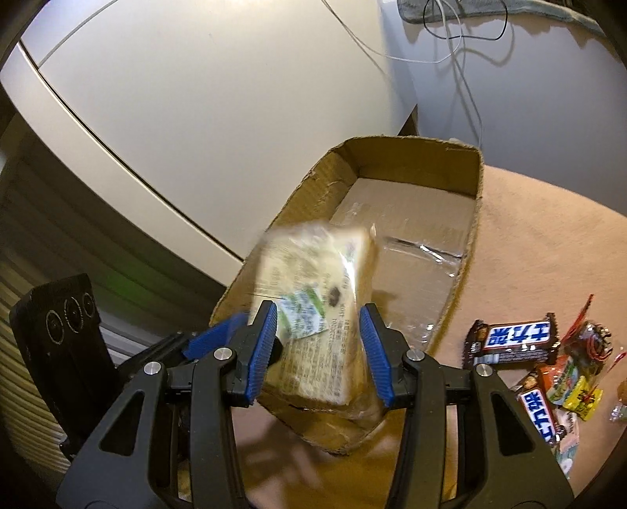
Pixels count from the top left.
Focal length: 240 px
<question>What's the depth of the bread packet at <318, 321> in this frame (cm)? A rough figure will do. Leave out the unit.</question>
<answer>13</answer>
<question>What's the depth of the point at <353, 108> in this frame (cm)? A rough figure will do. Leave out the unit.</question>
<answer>38</answer>
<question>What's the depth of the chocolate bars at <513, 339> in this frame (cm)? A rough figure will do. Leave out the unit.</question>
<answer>12</answer>
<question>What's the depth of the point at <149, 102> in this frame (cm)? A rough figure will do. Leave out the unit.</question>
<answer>17</answer>
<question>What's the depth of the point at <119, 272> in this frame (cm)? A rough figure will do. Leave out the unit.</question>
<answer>29</answer>
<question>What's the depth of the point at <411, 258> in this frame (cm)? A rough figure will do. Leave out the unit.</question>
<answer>21</answer>
